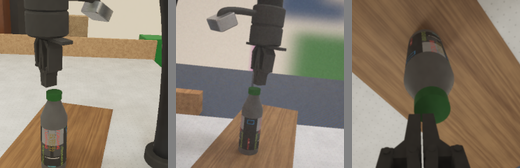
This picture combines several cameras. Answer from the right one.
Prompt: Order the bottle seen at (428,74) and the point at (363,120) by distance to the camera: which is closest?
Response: the bottle seen at (428,74)

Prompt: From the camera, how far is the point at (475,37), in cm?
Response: 30.8 centimetres

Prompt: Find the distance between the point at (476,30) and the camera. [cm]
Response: 30.3 centimetres

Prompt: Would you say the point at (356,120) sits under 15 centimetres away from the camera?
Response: no

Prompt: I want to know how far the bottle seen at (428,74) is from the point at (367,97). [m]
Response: 0.207 metres

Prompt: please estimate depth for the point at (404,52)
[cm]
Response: 31.0 centimetres

